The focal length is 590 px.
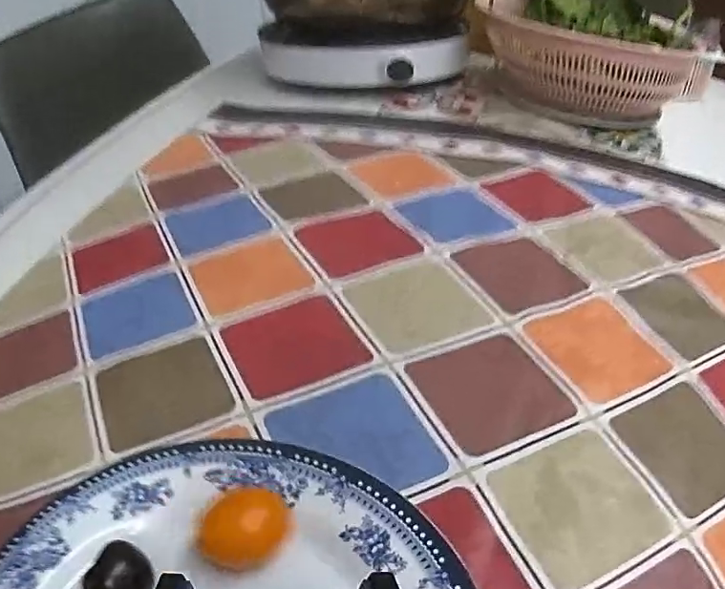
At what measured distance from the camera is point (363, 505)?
0.738 ft

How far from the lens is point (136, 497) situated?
23.1cm

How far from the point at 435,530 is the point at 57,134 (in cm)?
72.0

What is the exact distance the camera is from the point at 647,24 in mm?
565

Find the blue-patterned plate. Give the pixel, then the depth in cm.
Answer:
[420,549], 20.8 cm

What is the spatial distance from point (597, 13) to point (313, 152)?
405mm

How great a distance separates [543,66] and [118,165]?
0.413 meters

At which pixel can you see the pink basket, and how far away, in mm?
(592, 62), 484 mm

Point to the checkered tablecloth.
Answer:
(458, 310)

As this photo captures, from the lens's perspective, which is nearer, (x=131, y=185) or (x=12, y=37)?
(x=131, y=185)

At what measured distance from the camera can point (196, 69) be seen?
87.4cm

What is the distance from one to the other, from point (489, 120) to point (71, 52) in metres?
0.568

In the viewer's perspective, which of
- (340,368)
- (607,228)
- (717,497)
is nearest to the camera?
(717,497)

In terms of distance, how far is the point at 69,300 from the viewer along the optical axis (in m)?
0.366

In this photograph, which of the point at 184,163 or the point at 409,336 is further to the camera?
the point at 184,163

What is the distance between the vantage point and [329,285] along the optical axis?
1.175 feet

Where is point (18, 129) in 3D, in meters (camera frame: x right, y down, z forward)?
(-0.427, -0.240, 0.655)

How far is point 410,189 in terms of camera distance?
452mm

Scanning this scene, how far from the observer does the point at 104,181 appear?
506mm

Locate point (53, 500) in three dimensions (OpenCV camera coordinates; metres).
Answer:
(-0.138, 0.088, 0.225)
